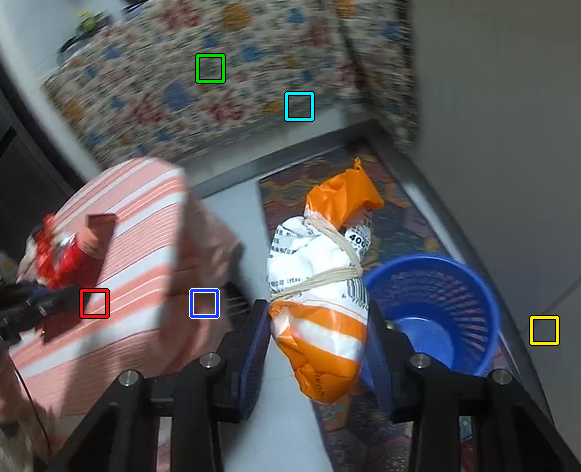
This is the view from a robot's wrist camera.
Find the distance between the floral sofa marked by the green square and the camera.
705mm.
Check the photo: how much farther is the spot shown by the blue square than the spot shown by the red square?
146mm.
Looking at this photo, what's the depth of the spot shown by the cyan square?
864mm.
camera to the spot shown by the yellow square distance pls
315mm.
